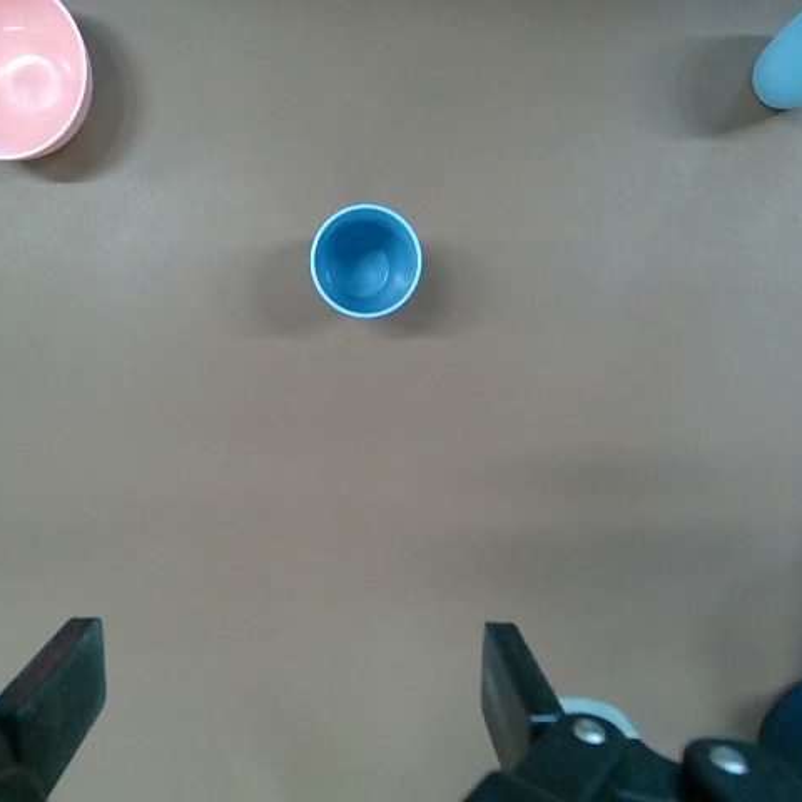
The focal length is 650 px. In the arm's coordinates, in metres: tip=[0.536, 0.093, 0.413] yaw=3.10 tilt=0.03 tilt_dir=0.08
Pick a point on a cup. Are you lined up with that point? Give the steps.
Cup: pixel (365, 249)
Going straight down, the gripper lands at: (338, 414)
Error right in the picture ≈ 0.024 m
Error up in the picture ≈ 0.143 m
Picture right, in the arm's axes = (cos(yaw), sin(yaw)) = (cos(3.10), sin(3.10)) = (-0.999, 0.042)
Picture up, in the arm's axes = (-sin(yaw), cos(yaw)) = (-0.042, -0.999)
Move = error right × picture right + error up × picture up = 0.024 × (-0.999, 0.042) + 0.143 × (-0.042, -0.999) = (-0.030, -0.142) m
Goal = tip + move = (0.536, 0.093) + (-0.030, -0.142) = (0.506, -0.049) m
Distance to move = √((-0.030)² + (-0.142)²) = 0.145 m
Lined up (within 0.02 m)? 0.145 ≥ 0.02, so no
